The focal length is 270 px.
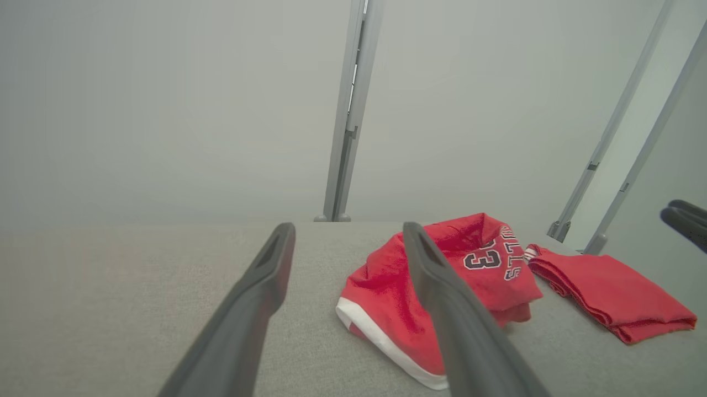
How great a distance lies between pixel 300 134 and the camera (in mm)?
694

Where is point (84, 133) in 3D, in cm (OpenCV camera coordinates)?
(-55.8, -12.5, 54.5)

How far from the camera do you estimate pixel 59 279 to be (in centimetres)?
26.4

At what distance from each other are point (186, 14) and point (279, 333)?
61.6cm

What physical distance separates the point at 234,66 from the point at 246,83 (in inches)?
1.60

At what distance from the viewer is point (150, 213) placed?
652 millimetres

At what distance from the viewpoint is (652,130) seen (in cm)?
88.1

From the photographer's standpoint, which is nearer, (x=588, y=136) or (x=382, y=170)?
(x=382, y=170)

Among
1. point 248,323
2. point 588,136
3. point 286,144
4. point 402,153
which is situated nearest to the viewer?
point 248,323

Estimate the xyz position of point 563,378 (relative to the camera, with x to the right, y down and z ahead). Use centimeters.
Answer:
(20.5, 18.1, 25.7)

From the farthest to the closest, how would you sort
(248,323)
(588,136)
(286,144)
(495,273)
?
(588,136), (286,144), (495,273), (248,323)

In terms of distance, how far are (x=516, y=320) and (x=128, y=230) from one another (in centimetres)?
50.2

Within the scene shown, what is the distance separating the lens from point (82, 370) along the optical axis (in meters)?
0.189

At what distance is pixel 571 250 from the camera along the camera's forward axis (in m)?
0.558

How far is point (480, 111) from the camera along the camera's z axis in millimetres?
813

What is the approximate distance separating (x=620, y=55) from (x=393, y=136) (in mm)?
825

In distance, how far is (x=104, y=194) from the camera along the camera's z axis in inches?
23.71

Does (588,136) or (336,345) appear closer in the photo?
(336,345)

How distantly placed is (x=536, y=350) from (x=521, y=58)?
2.621ft

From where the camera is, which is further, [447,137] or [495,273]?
[447,137]

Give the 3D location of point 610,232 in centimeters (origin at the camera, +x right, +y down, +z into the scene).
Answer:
(97.1, 14.7, 100.0)

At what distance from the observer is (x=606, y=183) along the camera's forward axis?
100.6 cm

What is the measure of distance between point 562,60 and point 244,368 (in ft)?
3.593
